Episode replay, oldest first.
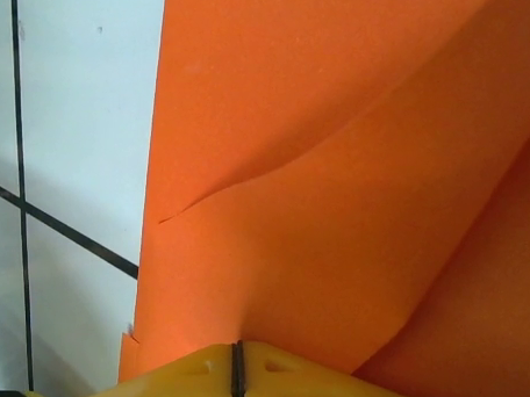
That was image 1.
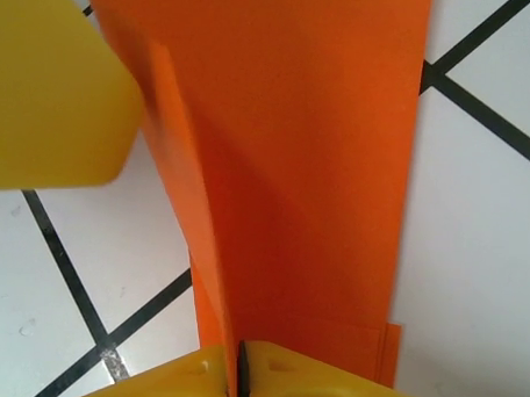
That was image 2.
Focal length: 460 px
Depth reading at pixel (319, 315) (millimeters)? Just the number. 97
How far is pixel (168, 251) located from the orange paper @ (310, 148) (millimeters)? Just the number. 43
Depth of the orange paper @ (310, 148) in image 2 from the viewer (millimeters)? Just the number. 109
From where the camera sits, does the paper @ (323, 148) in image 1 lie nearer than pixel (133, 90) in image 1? yep
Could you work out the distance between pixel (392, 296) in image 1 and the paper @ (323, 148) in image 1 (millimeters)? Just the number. 25
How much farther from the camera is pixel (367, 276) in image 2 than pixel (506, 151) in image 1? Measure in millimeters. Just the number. 39
